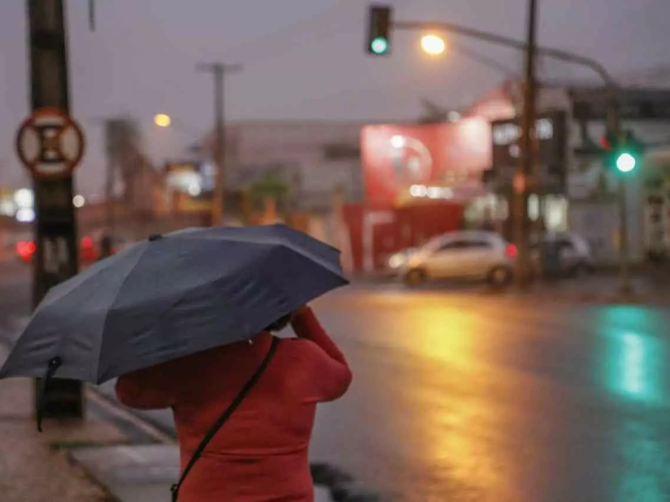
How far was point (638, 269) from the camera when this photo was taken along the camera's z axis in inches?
1505

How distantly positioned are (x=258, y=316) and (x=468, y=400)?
27.8 ft

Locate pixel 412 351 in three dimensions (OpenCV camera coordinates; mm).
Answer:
(1105, 1434, 16421)

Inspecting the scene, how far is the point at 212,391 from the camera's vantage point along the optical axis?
362 centimetres

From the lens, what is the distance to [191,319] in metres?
3.54

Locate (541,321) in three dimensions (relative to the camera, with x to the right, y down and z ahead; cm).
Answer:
(374, 128, 2077)

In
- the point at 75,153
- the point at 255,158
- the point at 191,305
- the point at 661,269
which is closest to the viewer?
the point at 191,305

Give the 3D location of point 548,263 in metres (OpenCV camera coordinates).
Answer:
(6.58, 0.40, 35.46)

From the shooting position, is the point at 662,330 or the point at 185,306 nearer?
the point at 185,306

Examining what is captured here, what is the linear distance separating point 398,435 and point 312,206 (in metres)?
54.6

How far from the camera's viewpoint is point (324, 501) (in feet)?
24.8

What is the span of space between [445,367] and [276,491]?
1099 cm

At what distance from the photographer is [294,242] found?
13.2 ft

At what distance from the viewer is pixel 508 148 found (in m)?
42.5

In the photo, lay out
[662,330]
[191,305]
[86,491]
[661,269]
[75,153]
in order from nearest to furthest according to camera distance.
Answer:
[191,305]
[86,491]
[75,153]
[662,330]
[661,269]

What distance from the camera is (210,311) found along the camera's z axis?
11.6 ft

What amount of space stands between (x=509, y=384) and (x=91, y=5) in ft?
20.3

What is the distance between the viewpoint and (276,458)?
142 inches

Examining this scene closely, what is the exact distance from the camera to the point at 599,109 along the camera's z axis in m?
47.1

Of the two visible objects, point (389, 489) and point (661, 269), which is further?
point (661, 269)

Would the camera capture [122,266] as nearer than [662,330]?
Yes

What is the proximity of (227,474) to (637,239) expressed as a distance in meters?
40.7

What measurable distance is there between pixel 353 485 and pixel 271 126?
6699 centimetres
